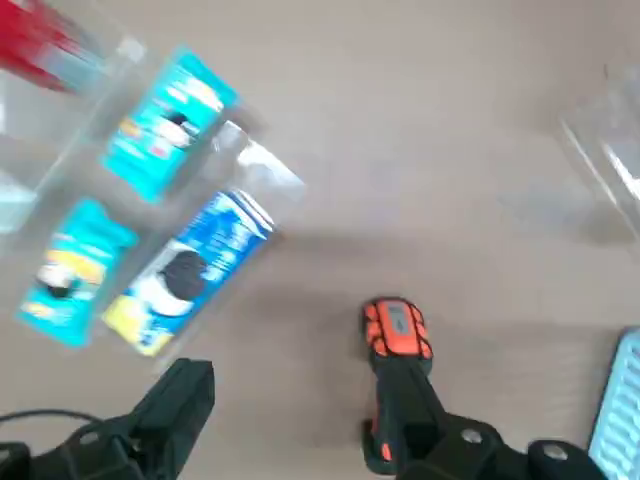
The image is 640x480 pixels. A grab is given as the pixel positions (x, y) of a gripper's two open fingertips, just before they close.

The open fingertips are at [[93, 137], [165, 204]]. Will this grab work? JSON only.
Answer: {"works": false, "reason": "off_balance"}

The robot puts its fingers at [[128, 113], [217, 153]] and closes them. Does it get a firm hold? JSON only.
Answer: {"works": true}

